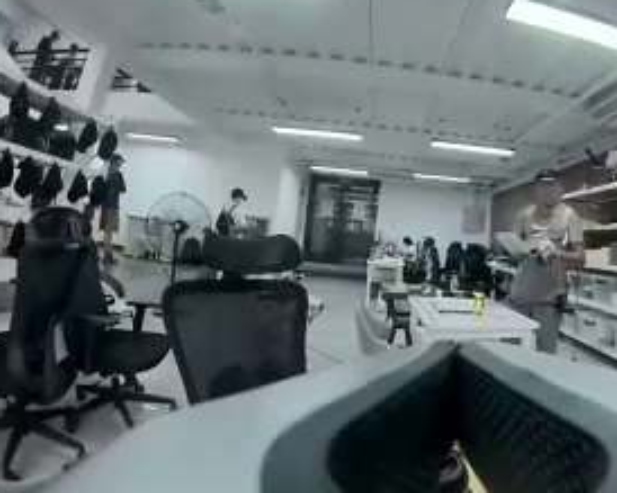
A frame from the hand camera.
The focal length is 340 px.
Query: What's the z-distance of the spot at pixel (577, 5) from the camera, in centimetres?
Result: Close to 141.7 centimetres.
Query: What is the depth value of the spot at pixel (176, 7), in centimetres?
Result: Approximately 270.2 centimetres.
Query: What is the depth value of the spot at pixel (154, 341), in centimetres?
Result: Looks like 218.8 centimetres.
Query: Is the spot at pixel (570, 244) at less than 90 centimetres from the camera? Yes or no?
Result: No.
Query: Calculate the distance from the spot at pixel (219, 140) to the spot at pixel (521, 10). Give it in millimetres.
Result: approx 4788 millimetres
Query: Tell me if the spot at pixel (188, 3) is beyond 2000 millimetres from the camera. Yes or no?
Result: Yes.
